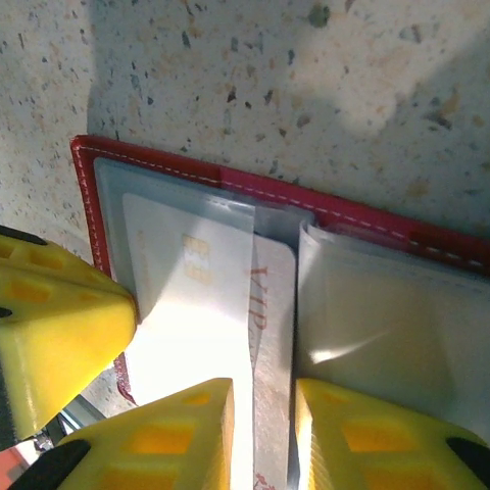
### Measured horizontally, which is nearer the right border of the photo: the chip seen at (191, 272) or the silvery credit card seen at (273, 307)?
The silvery credit card

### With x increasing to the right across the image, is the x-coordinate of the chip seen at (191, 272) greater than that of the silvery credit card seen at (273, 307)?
No

